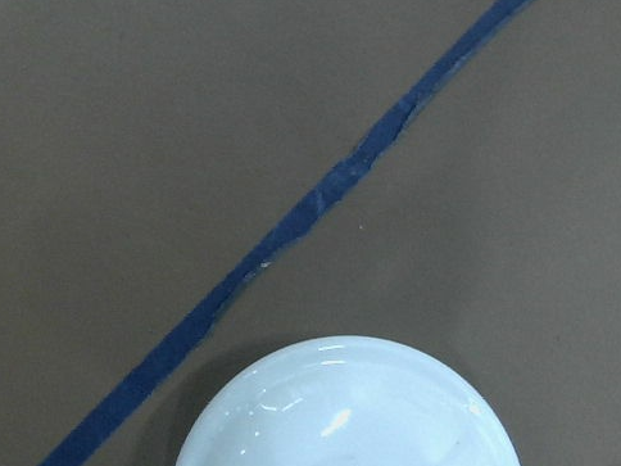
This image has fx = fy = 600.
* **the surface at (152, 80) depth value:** 7.9 in
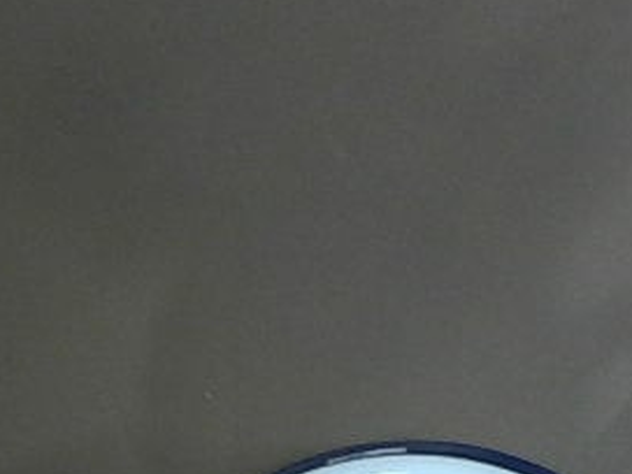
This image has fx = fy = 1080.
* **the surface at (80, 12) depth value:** 11.7 in
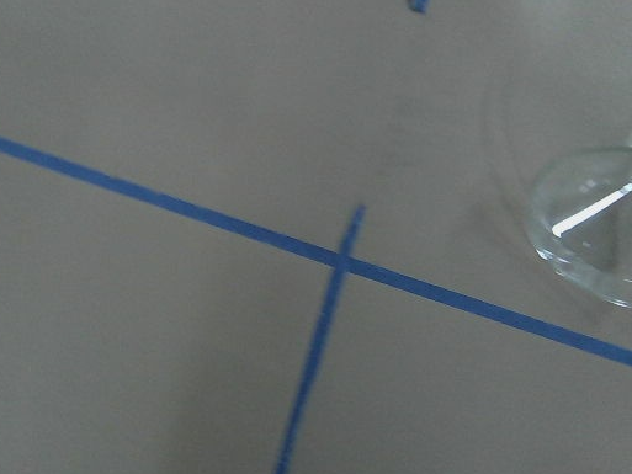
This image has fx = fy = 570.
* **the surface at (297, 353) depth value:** 15.1 in
